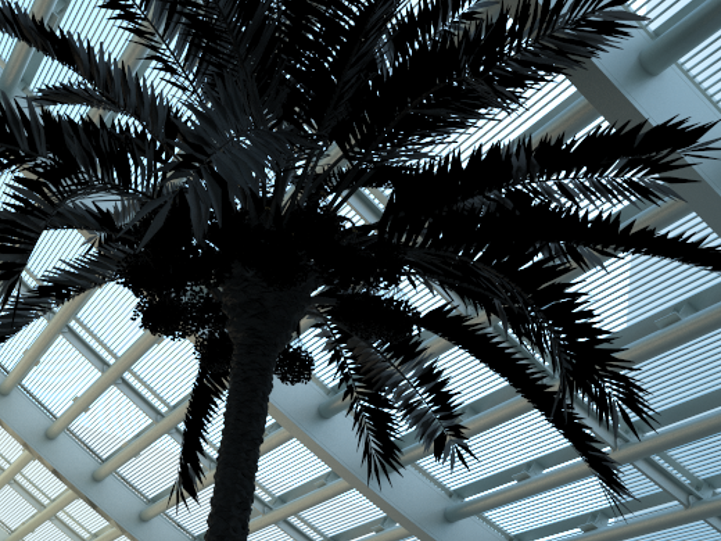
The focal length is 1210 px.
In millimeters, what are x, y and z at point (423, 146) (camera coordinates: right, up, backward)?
(336, 658, -6902)

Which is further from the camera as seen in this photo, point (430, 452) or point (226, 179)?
point (430, 452)

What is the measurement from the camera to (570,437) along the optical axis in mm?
7595

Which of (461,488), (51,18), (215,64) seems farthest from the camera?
(461,488)

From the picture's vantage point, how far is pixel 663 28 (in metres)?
8.62

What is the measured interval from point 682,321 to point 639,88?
2281 mm

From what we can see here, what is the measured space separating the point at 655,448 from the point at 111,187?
21.3 ft

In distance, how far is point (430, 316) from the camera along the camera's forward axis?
292 inches

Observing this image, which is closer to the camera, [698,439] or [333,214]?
[333,214]

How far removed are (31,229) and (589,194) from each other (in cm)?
359

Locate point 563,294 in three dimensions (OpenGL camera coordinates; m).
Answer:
(0.99, -0.13, -6.10)

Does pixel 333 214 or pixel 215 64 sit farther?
pixel 333 214

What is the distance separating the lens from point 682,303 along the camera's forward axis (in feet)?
33.3

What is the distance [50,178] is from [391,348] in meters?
3.24

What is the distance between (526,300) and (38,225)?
251cm

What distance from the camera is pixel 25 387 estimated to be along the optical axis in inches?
715

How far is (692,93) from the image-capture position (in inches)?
337

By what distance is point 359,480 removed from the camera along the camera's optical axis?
43.7 ft

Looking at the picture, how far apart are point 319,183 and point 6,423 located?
444 inches

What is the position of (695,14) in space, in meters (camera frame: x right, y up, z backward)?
(2.03, 1.52, -8.02)

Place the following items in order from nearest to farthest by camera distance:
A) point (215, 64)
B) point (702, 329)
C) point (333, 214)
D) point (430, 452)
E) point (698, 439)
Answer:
point (215, 64) < point (333, 214) < point (702, 329) < point (698, 439) < point (430, 452)

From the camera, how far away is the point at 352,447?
44.0ft

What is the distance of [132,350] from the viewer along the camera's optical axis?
14701mm
